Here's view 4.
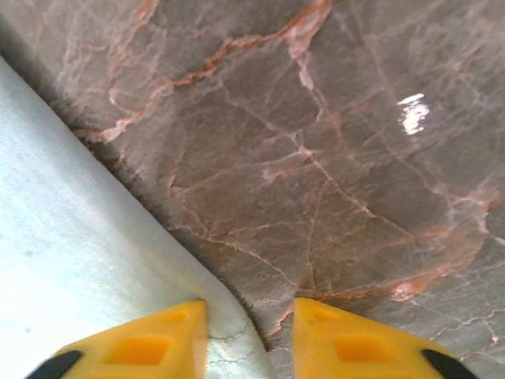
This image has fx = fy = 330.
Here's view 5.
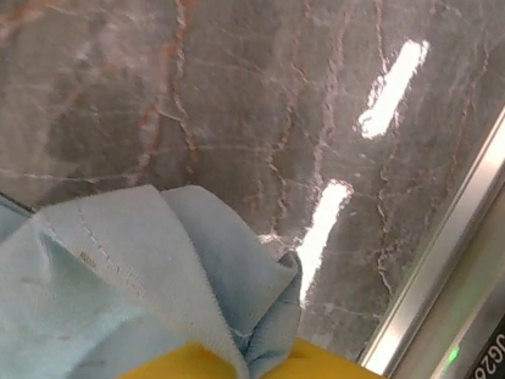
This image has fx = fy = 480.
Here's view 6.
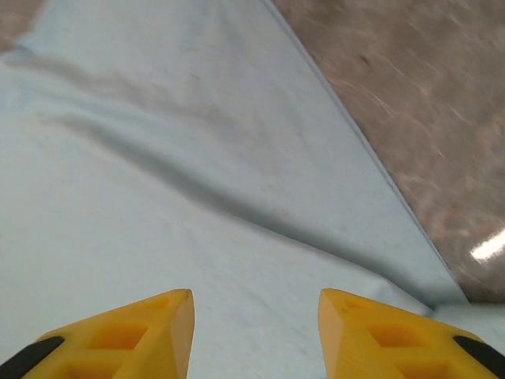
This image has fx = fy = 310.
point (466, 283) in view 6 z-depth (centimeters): 18
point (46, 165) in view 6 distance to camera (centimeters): 28
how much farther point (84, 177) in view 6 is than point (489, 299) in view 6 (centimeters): 9
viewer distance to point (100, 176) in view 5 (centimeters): 12
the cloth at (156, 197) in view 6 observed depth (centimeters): 25
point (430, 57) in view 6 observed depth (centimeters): 17
